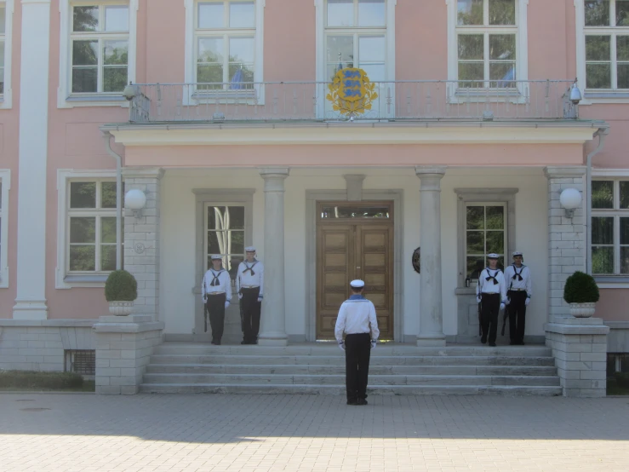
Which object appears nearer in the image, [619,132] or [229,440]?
[229,440]

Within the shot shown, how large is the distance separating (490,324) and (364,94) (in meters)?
4.61

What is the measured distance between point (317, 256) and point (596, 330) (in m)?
5.70

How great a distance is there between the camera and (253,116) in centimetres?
1686

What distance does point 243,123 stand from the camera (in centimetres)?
1548

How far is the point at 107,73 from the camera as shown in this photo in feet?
57.6

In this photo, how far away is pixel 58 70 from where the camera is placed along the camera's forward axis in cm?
1747

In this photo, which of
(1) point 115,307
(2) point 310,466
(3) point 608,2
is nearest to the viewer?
(2) point 310,466

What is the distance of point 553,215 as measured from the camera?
15602mm

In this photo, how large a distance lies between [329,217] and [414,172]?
6.17 feet

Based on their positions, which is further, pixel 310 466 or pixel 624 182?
pixel 624 182

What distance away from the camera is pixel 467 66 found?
17.1 meters

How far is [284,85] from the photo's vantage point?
55.3ft

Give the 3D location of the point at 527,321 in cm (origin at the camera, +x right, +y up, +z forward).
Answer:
(402, -162, 1711)

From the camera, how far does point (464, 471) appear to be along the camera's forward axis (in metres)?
8.50

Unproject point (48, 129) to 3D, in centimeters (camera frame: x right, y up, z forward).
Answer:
(-513, 206, 1741)

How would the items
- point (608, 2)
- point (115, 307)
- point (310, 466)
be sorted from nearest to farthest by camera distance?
1. point (310, 466)
2. point (115, 307)
3. point (608, 2)

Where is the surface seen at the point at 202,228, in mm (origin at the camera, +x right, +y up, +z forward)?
(-2176, 141, 17656)

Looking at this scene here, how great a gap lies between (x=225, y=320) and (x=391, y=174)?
4.27 meters

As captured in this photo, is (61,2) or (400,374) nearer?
(400,374)

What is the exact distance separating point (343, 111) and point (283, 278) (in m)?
3.08

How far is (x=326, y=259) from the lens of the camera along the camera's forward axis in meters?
17.7

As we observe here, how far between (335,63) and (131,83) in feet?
12.7
